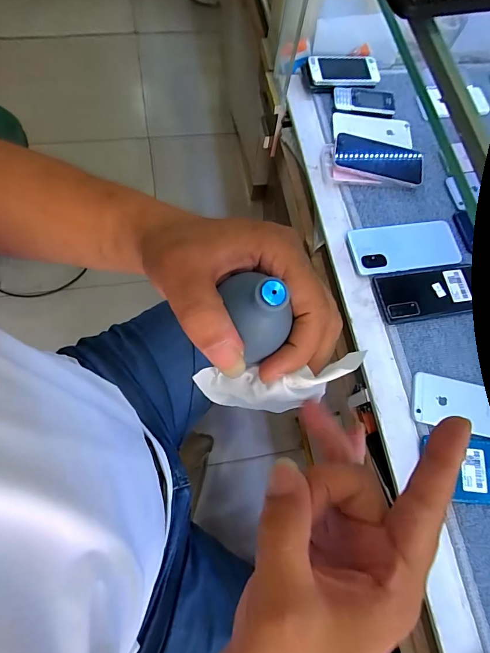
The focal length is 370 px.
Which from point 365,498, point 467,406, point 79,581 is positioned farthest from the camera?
point 467,406

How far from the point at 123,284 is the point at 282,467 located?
107.5 cm

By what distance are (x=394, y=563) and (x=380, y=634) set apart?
2.8 centimetres

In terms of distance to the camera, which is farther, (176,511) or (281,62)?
(281,62)

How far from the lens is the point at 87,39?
1504mm

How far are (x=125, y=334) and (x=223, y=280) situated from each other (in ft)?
1.248

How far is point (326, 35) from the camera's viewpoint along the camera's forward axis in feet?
2.105

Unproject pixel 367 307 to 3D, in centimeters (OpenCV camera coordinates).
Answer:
(17.4, -2.7, 53.0)

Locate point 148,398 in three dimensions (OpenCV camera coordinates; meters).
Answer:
(-0.135, 0.101, 0.522)

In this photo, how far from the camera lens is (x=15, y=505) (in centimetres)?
19.7

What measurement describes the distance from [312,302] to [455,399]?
393mm

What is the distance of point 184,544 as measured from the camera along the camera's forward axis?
1.631 feet

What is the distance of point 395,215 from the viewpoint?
0.585 metres

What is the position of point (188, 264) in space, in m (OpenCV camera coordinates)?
(-0.027, -0.030, 0.183)

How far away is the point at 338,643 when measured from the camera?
16.0 centimetres

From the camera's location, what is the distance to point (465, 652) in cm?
39.6

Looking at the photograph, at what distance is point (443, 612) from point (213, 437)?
72.5 cm

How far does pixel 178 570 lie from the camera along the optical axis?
1.564 ft

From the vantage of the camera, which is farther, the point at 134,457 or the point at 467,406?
the point at 467,406

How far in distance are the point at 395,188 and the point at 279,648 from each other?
61.1cm

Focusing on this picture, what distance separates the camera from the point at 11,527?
19.1 cm

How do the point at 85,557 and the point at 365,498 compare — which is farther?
the point at 85,557

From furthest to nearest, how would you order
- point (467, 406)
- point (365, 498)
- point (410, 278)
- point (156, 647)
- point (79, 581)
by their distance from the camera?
1. point (410, 278)
2. point (467, 406)
3. point (156, 647)
4. point (79, 581)
5. point (365, 498)
